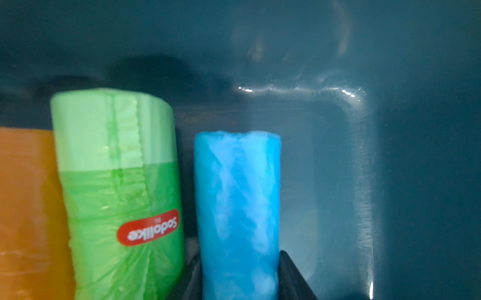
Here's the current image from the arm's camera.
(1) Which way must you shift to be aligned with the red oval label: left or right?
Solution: Left, that's it.
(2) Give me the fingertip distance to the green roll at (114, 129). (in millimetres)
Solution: Roughly 84 mm.
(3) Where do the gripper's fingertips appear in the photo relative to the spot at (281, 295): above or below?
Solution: In the photo, the gripper's fingertips are above the spot at (281, 295).
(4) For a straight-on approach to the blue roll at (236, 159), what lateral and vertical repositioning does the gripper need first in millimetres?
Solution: It needs 1 mm left and 55 mm up.
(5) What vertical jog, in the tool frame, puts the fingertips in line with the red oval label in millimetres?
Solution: Nudge it 35 mm up.
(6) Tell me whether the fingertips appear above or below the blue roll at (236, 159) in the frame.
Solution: The fingertips appear below the blue roll at (236, 159) in the frame.
